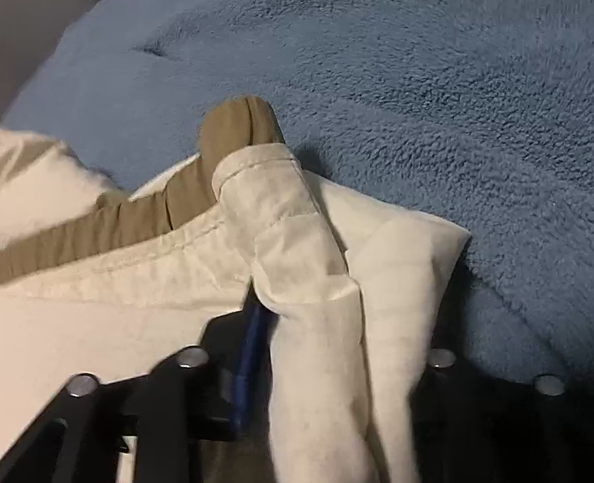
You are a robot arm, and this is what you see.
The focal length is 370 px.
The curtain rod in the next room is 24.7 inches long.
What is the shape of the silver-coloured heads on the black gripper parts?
They are round.
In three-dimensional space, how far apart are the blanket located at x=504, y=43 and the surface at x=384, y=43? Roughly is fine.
~5 centimetres
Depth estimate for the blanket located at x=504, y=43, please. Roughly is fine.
~10 centimetres
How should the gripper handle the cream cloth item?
Grip a fold gently and lift slowly.
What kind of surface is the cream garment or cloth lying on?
It is lying on a soft, fuzzy blue fabric surface.
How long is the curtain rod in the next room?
24.7 inches
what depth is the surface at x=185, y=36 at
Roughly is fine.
~25 centimetres
